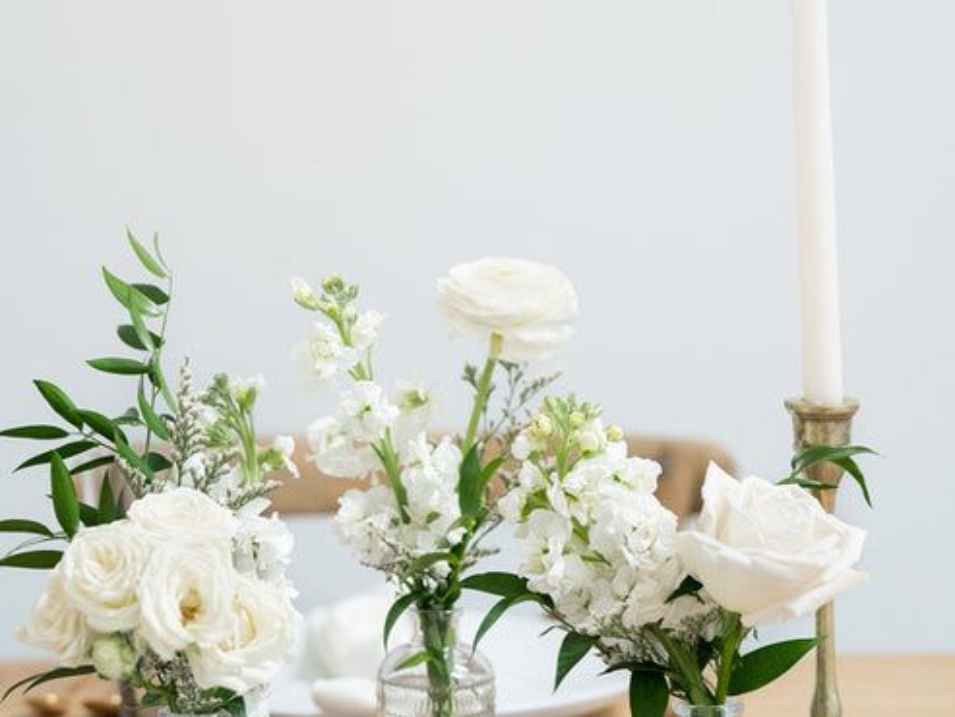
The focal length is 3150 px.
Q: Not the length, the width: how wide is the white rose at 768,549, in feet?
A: Roughly 0.3ft
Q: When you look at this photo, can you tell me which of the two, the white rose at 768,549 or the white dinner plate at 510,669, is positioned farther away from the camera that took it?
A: The white dinner plate
